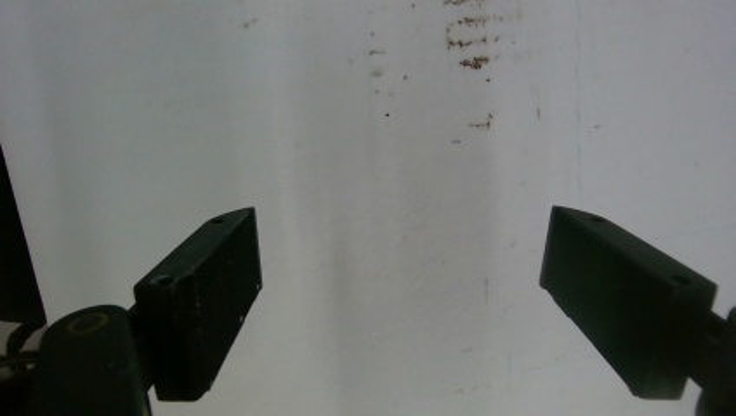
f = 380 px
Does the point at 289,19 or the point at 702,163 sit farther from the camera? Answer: The point at 702,163.
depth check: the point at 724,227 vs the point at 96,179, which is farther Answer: The point at 724,227.
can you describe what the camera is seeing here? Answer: two dark gripper fingers stick in from the left and right, in front of a plain pale surface. the surface has some brownish marks and specks, mostly towards the top, and there are no separate objects lying on it.
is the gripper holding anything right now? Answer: no, nothing between the fingers
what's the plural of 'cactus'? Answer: cacti or cactuses
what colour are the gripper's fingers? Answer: black, or very dark
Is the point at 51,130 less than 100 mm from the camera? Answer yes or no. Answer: No.
